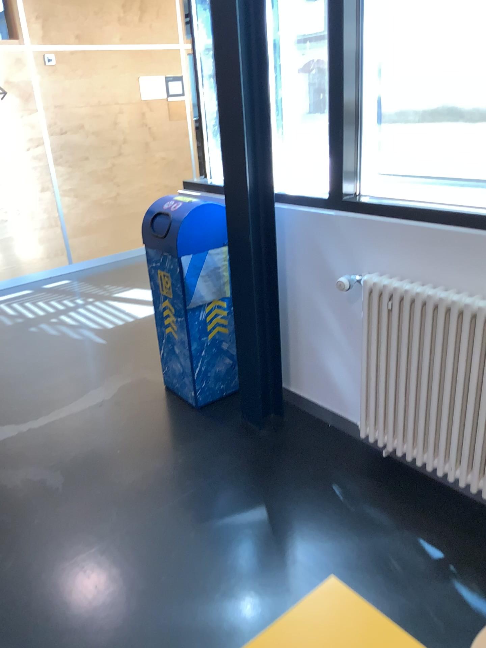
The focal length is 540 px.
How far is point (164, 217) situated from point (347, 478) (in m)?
1.46

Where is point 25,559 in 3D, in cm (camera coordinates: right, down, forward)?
(-80, 90, 200)

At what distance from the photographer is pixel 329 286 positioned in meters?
2.43

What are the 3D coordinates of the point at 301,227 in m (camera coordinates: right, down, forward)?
(0.27, -0.41, 2.47)

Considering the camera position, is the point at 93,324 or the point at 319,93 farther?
the point at 93,324

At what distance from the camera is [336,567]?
187 centimetres

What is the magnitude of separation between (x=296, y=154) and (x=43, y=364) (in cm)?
221

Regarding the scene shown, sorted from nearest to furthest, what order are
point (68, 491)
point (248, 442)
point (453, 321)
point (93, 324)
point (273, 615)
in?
point (273, 615)
point (453, 321)
point (68, 491)
point (248, 442)
point (93, 324)

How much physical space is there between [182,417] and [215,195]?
1.21m

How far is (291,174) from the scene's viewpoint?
7.84ft

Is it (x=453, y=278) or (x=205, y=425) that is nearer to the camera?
(x=453, y=278)

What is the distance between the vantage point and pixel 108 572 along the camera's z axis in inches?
75.7

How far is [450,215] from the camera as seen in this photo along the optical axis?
1.93 metres

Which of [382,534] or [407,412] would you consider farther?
[407,412]

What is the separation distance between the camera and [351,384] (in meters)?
2.47

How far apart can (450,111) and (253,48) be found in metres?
0.81

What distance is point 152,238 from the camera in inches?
104

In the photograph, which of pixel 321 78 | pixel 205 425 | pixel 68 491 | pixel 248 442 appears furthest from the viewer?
pixel 205 425

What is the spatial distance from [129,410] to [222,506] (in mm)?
959

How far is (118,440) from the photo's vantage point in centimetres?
268

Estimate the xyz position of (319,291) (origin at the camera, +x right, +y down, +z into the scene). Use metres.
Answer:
(0.36, -0.12, 2.49)

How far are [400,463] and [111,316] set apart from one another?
8.96 ft

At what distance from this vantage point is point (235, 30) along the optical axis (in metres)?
2.11
